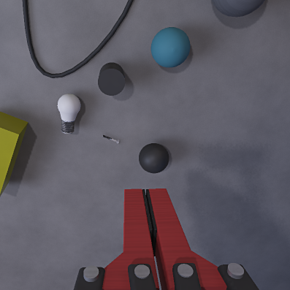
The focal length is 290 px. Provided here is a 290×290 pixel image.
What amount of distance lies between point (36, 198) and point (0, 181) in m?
0.08

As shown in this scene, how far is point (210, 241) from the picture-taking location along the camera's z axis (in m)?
0.48

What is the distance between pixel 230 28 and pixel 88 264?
41.3 centimetres

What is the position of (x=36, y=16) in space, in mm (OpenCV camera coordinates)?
(-122, -144, 310)

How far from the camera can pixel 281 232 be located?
1.592 ft

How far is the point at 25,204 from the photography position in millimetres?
417

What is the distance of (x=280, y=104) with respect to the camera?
387mm

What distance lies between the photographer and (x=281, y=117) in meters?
0.40

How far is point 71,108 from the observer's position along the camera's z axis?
1.090 feet

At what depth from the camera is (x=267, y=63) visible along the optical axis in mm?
361

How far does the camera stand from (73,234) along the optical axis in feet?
1.48

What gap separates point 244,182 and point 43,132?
0.973 feet

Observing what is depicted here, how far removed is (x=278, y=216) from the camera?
470 mm

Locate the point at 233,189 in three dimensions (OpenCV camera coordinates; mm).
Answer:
(129, 66, 439)

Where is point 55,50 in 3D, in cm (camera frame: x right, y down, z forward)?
(-10.6, -11.1, 32.7)
